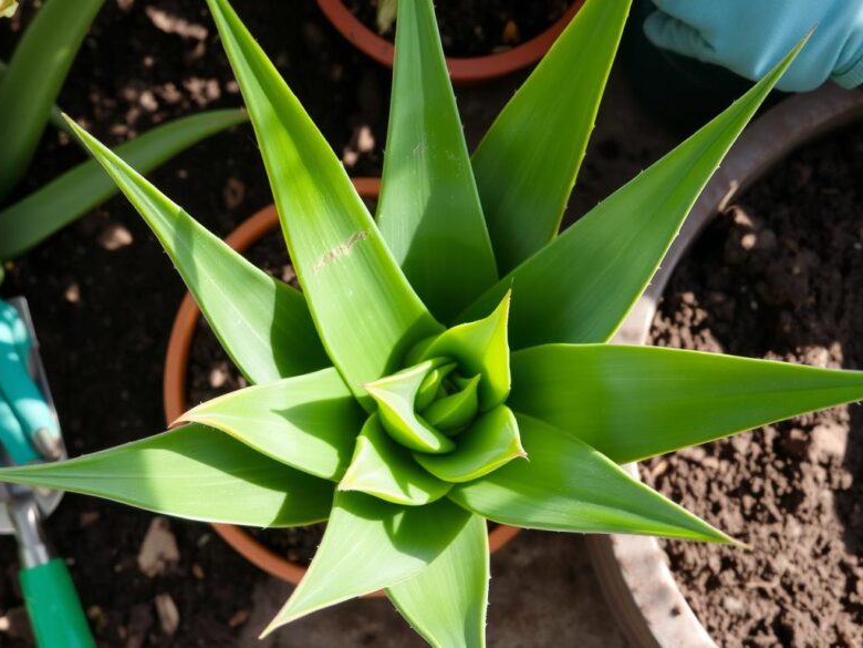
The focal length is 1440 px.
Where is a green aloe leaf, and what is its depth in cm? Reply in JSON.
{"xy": [679, 396], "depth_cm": 85.4}
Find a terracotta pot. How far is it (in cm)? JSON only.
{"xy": [182, 403], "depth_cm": 120.3}
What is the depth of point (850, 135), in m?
1.194
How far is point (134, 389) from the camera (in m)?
1.301
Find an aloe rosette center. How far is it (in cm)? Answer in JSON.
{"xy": [438, 415], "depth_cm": 89.7}
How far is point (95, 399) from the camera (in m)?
1.297
